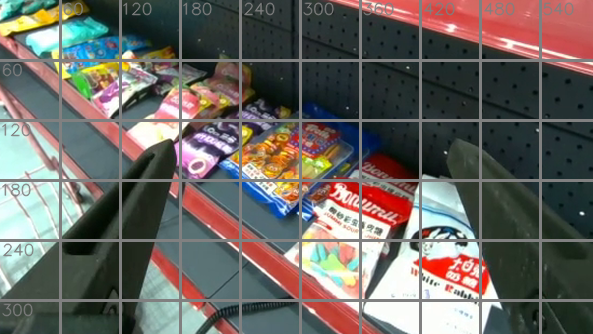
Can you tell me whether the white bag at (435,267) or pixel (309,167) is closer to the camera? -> the white bag at (435,267)
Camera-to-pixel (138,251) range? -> 9.5 cm
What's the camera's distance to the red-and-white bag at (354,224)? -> 49.2 cm
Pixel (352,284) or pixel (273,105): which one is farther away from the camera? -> pixel (273,105)
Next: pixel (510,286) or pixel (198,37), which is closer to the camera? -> pixel (510,286)
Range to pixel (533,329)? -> 8.4 cm
